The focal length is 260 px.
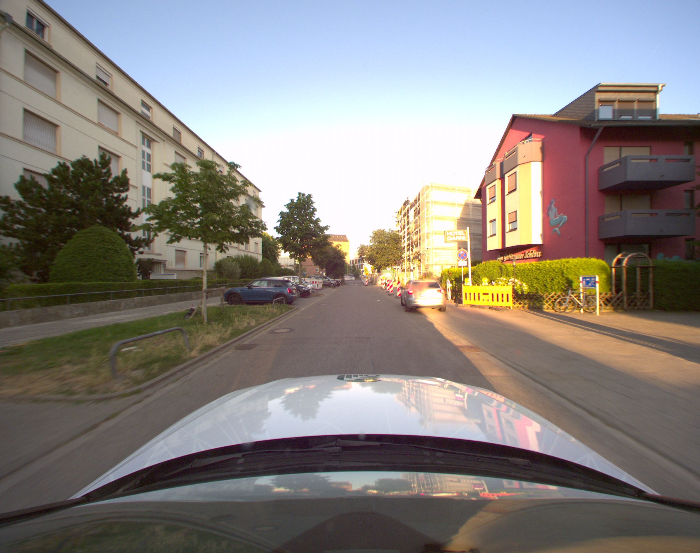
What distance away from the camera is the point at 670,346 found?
18.3 ft

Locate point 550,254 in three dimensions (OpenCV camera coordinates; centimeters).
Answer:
(1288, -135, 1723)

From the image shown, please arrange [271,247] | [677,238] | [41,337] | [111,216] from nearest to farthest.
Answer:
[41,337], [111,216], [677,238], [271,247]

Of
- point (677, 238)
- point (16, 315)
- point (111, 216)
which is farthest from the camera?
point (677, 238)

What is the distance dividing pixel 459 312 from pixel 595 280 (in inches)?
201

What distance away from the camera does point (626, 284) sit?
39.1 ft

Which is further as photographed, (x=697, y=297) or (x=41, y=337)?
(x=697, y=297)

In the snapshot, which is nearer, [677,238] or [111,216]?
[111,216]

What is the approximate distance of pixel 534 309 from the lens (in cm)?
1142

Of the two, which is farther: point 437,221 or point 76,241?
point 437,221

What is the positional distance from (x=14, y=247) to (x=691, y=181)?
31724 millimetres

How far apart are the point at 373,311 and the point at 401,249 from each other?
4128 centimetres

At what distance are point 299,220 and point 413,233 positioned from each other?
3334 cm

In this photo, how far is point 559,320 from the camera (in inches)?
352

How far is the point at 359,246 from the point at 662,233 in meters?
40.4

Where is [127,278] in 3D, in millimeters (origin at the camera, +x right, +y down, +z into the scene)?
(-11023, 155, 12722)

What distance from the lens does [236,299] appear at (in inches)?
535

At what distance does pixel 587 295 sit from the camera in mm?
10857

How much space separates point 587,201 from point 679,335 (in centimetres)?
1110

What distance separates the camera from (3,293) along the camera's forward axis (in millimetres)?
8839

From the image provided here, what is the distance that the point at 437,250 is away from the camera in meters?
35.3

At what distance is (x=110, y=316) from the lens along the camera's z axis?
32.4 ft

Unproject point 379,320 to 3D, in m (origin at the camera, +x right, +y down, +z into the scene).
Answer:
(0.89, 1.63, 9.50)
